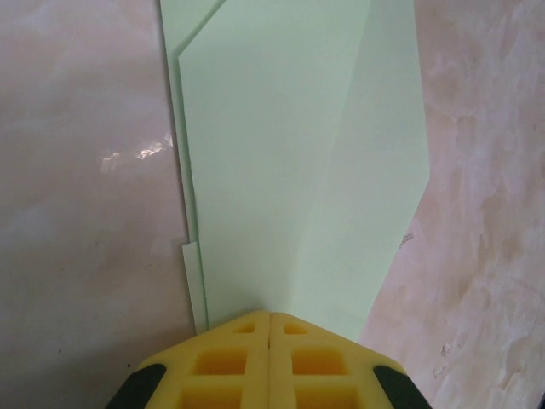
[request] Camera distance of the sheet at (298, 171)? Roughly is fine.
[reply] 4 inches
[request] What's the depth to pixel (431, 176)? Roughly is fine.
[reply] 6 inches
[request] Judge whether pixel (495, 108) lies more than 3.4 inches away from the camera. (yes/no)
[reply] Yes
